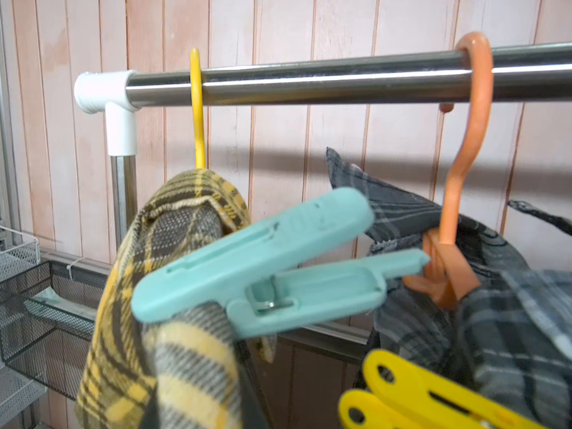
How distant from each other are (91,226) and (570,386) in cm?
62.7

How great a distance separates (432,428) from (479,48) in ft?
0.44

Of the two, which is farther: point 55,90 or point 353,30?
point 55,90

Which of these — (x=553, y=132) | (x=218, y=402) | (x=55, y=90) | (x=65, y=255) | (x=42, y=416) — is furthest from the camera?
(x=42, y=416)

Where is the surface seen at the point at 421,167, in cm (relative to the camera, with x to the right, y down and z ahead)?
(14.8, -5.3, 44.9)

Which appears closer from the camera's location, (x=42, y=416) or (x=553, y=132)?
(x=553, y=132)

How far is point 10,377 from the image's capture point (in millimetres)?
563

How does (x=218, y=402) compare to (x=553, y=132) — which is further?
(x=553, y=132)

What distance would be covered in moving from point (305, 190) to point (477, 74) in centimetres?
34.0

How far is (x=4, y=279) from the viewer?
0.50 meters

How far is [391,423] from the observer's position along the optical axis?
0.11m

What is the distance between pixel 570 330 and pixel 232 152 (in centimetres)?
43.8

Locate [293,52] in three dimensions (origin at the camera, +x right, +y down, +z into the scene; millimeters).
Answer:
(6, -198, 456)

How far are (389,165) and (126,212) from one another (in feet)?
1.06

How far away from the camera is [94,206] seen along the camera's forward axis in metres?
0.56

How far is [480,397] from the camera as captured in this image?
0.357 feet

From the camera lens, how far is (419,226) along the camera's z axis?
209mm

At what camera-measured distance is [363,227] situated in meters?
0.08

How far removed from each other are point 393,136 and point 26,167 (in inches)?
25.15

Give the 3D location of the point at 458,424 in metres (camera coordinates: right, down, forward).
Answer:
(0.041, 0.048, 0.103)

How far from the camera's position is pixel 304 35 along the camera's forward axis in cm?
44.8

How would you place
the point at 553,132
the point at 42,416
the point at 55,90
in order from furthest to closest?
the point at 42,416
the point at 55,90
the point at 553,132

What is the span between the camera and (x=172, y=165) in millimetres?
527
